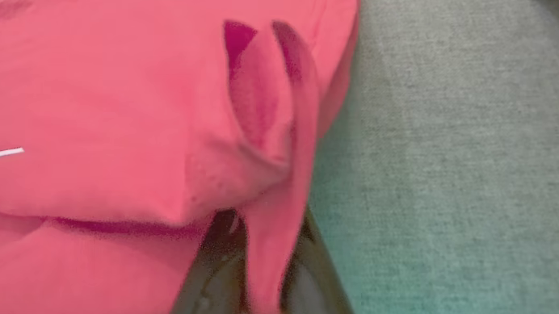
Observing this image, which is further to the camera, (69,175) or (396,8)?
(396,8)

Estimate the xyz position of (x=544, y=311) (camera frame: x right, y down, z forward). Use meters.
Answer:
(0.074, 0.043, 0.114)

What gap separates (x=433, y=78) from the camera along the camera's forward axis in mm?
158

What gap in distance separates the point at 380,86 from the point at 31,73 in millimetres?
170

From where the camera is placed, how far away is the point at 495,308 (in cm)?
11.6

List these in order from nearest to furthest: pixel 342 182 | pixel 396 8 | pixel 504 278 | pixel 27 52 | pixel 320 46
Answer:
pixel 504 278
pixel 342 182
pixel 320 46
pixel 396 8
pixel 27 52

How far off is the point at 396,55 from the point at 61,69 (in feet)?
0.518

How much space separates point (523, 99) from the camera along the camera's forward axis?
14.8cm

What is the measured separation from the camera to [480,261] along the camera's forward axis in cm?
12.3

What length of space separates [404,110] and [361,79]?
0.074 feet

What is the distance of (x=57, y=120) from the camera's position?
0.164 m

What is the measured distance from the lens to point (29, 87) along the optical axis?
0.607 feet

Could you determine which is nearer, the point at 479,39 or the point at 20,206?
the point at 20,206

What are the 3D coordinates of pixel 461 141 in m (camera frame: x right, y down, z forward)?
(0.064, -0.005, 0.142)

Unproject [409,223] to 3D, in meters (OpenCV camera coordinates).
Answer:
(0.042, 0.022, 0.131)

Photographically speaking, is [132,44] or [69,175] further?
[132,44]

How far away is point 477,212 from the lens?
12.9cm

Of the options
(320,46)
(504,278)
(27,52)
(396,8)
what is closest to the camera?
(504,278)

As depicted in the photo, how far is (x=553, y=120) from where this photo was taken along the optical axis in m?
0.143

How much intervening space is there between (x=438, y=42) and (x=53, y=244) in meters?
0.165

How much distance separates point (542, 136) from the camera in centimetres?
14.0

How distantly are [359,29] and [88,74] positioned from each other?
0.420 feet

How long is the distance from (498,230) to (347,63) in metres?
0.079
